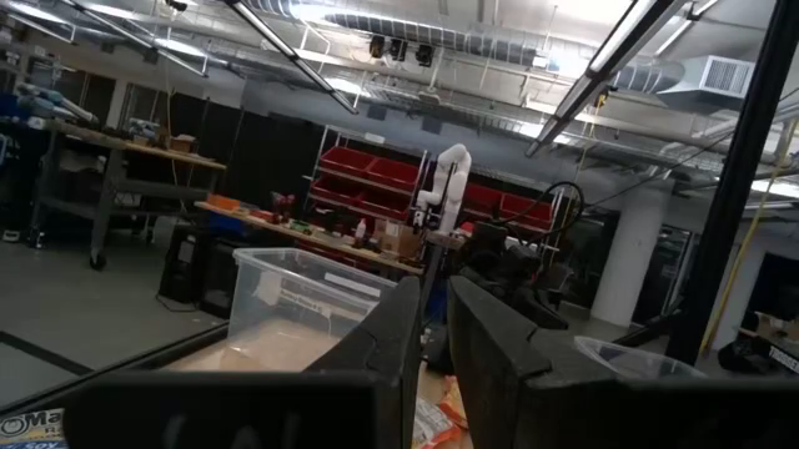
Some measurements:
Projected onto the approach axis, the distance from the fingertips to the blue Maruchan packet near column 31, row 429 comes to sixteen centimetres.
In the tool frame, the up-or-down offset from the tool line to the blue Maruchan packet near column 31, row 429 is twenty-one centimetres down.
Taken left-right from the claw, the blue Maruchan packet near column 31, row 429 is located thirty-two centimetres to the left.
